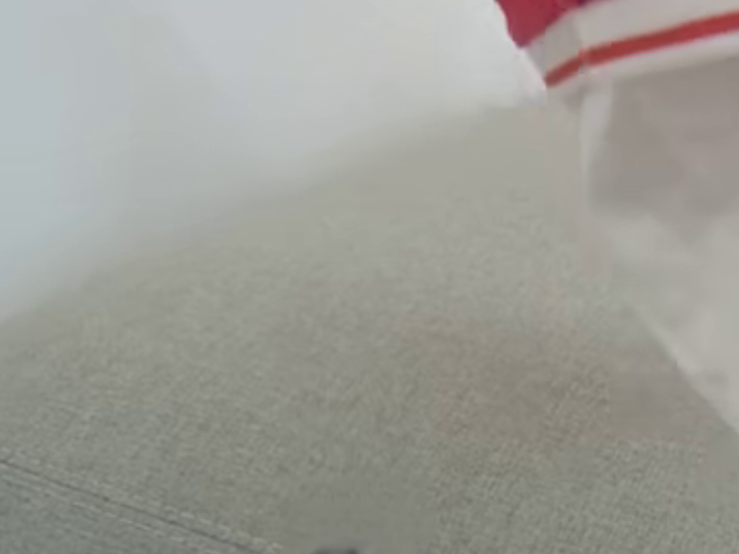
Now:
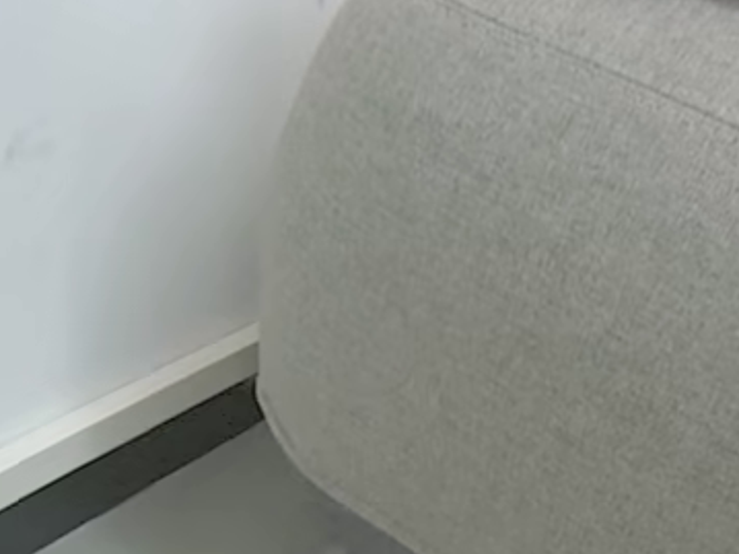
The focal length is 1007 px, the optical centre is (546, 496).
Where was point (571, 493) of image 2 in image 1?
out of view
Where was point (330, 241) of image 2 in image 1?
out of view
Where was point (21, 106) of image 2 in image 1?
out of view
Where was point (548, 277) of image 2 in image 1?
out of view
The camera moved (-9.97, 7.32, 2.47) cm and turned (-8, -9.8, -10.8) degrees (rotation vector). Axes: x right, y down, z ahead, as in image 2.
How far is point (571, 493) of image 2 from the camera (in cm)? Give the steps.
In image 1: out of view, so can't triangulate
Depth: about 37.5 cm
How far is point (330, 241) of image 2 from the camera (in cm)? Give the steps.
In image 1: out of view, so can't triangulate
Depth: about 39.3 cm
